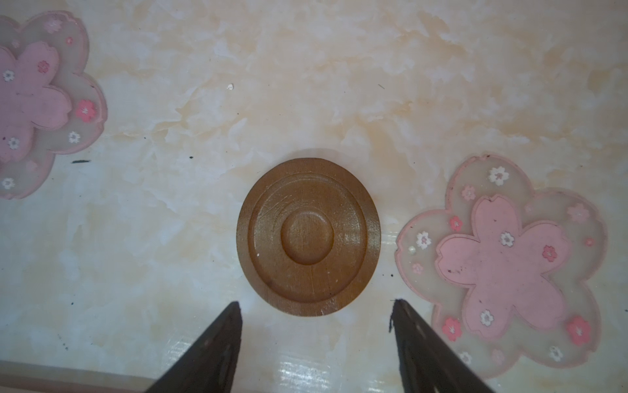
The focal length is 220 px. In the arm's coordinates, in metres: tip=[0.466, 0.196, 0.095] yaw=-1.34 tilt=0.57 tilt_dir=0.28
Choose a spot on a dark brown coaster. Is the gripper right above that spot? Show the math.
Dark brown coaster: at (306, 235)
Where the gripper would land: (318, 275)
Offset right in the image: about -0.009 m
Offset up in the image: about 0.027 m
Image right, in the arm's axes = (cos(yaw), sin(yaw)) = (cos(-1.34), sin(-1.34)) = (0.229, -0.973)
Image up, in the arm's axes = (-sin(yaw), cos(yaw)) = (0.973, 0.229)
Move = offset right * image right + offset up * image up = -0.009 * (0.229, -0.973) + 0.027 * (0.973, 0.229) = (0.024, 0.015) m
New position = tip + move = (0.466, 0.196) + (0.024, 0.015) = (0.490, 0.211) m
Length of the move = sqrt(0.024^2 + 0.015^2) = 0.028 m
Lined up (within 0.02 m)? 0.028 >= 0.02, so no
